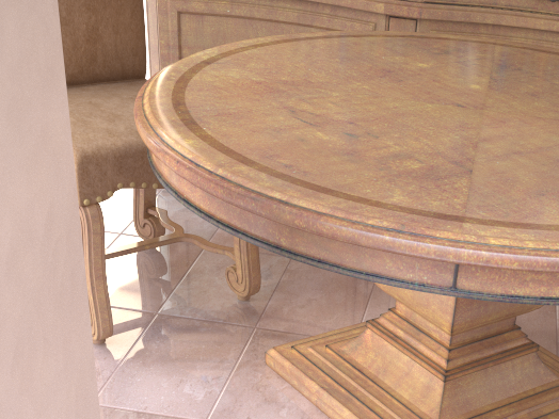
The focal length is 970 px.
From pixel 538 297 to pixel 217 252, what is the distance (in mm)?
1513

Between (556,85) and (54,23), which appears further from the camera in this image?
(556,85)

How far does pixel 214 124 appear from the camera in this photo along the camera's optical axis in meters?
2.04

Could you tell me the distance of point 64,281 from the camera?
4.84ft

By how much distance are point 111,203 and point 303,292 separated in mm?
925

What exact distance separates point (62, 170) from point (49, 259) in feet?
0.41

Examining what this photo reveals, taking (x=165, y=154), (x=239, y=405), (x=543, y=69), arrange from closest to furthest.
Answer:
(x=165, y=154)
(x=239, y=405)
(x=543, y=69)

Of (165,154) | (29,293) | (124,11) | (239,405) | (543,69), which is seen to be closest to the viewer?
(29,293)

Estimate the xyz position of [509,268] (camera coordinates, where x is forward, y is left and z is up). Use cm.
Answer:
(156, -37, -9)

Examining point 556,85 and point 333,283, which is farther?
point 333,283

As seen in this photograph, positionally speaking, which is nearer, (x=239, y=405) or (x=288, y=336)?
(x=239, y=405)

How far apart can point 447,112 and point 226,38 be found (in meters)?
1.66

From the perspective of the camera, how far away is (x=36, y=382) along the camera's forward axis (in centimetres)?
140

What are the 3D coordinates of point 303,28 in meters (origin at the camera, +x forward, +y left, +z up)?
(3.67, -0.09, 0.61)

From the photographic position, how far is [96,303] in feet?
8.54

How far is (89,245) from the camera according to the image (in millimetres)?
2541

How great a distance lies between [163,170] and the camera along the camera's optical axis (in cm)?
203

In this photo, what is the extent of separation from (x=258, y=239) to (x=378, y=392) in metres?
0.76

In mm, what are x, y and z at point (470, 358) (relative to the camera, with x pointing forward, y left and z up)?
(2318, -462, -351)

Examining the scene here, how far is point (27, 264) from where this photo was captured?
1.35 m

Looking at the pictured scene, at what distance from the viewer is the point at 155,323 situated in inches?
111

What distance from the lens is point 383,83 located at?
7.86ft

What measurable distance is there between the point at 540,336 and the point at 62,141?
1.80 m
